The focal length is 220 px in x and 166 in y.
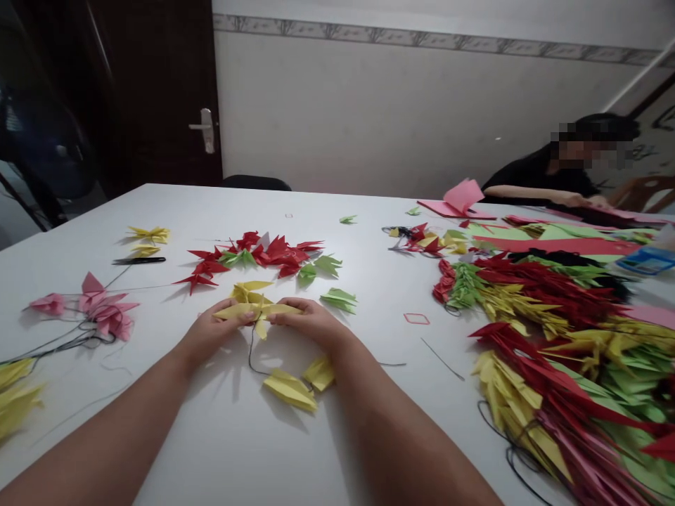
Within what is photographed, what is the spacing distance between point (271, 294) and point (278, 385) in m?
0.20

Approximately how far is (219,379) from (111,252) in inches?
17.32

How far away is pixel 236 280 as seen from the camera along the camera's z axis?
0.41 m

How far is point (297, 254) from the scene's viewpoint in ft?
1.69

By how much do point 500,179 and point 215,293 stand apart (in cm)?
183.0

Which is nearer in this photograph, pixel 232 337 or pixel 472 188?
pixel 232 337

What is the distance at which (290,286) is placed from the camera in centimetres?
43.8

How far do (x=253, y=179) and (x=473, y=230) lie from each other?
1157mm

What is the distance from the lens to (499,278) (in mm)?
553

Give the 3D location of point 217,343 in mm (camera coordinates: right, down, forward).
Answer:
(-150, 156, 254)

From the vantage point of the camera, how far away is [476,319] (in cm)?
48.8

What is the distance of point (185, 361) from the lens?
0.720 ft

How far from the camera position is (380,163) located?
1.99 m

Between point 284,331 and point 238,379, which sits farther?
point 284,331

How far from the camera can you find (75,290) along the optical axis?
0.28 metres

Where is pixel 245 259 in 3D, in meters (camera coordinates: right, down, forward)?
(-0.200, 0.018, 0.458)

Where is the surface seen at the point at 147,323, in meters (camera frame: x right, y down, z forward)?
(-0.290, 0.148, 0.278)

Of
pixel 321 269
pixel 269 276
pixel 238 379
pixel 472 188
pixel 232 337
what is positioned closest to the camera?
pixel 238 379

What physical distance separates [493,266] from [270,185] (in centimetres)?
113.8

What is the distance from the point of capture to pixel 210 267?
400mm

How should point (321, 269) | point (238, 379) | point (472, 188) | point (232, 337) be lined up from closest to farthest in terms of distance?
point (238, 379) → point (232, 337) → point (321, 269) → point (472, 188)

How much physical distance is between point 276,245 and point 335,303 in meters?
0.22

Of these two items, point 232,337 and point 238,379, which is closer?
point 238,379
